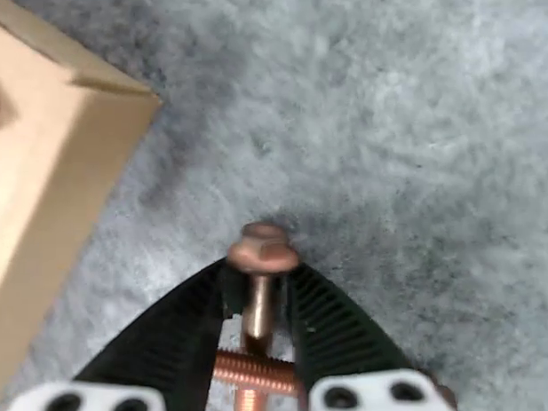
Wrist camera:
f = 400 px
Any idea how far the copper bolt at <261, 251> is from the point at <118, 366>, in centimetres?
4.2 cm
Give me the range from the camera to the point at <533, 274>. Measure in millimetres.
110 mm
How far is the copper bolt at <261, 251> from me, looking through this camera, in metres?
0.104 m
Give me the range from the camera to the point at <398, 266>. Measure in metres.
0.113 m
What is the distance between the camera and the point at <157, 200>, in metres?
0.116 m
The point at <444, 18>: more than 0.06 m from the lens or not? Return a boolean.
true
